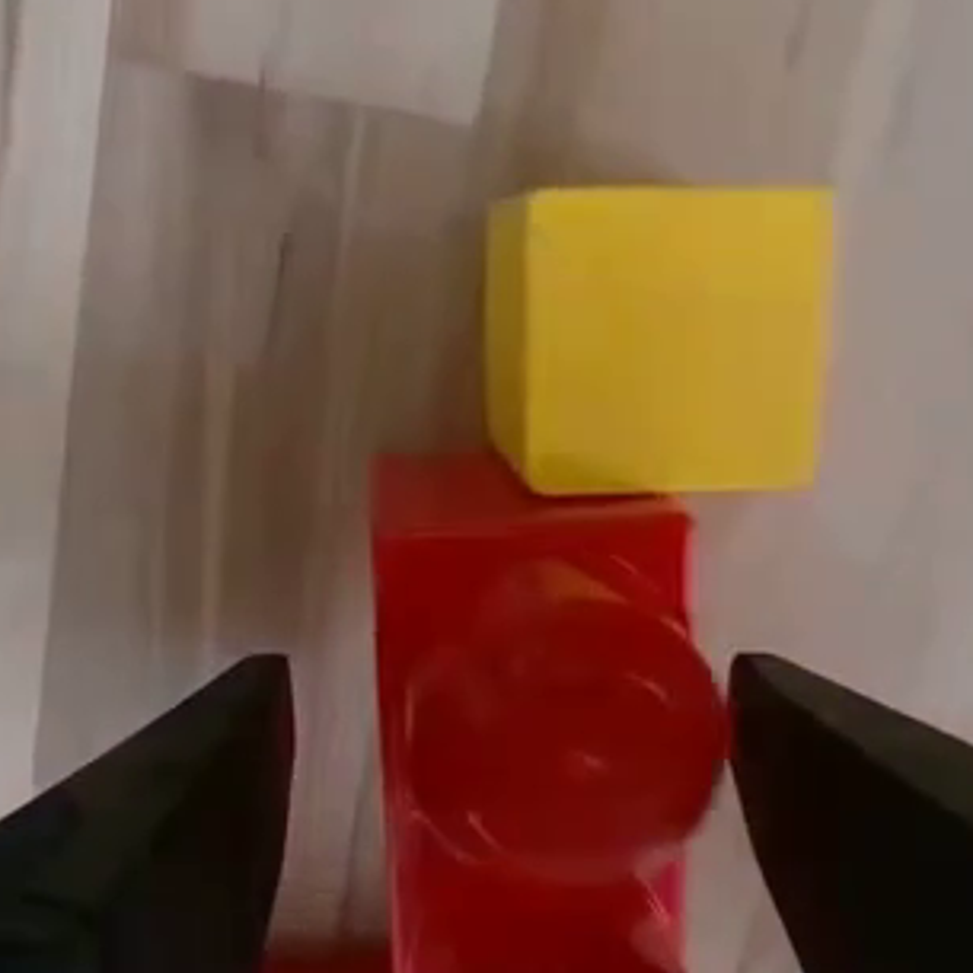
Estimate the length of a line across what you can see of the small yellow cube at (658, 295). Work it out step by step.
Real span ≈ 2.9 cm
Edge pixels: (658, 189), (658, 489)
Span in pixels = 489 − 189 = 300 px
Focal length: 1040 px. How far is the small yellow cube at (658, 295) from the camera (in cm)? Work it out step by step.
Depth = focal length × real span ÷ span in pixels = 1040 × 2.9 ÷ 300 = 10.1 cm
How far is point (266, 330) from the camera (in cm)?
12.9
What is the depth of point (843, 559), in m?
0.141
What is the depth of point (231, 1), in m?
0.120
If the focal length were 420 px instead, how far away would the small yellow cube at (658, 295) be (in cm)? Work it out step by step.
Depth = focal length × real span ÷ span in pixels = 420 × 2.9 ÷ 300 = 4.1 cm
